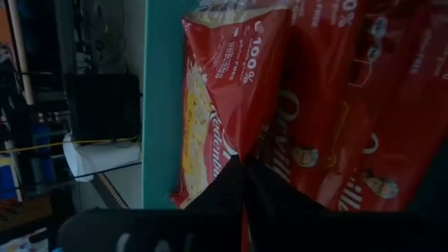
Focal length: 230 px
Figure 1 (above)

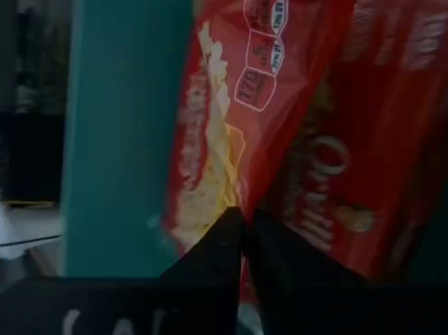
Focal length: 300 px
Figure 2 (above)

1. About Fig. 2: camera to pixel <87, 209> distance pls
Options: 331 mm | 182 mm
182 mm
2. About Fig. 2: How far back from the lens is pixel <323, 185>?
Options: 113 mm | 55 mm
113 mm
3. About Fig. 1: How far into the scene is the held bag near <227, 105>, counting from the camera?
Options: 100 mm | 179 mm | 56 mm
100 mm
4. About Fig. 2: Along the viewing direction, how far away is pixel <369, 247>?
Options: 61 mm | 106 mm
106 mm
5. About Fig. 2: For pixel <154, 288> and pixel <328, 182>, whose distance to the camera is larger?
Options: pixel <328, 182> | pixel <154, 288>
pixel <328, 182>
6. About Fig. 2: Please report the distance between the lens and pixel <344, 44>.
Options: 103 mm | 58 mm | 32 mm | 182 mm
103 mm
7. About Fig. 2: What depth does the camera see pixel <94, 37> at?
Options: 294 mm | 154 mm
154 mm
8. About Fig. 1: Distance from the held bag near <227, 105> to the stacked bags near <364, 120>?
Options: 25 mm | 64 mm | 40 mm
64 mm
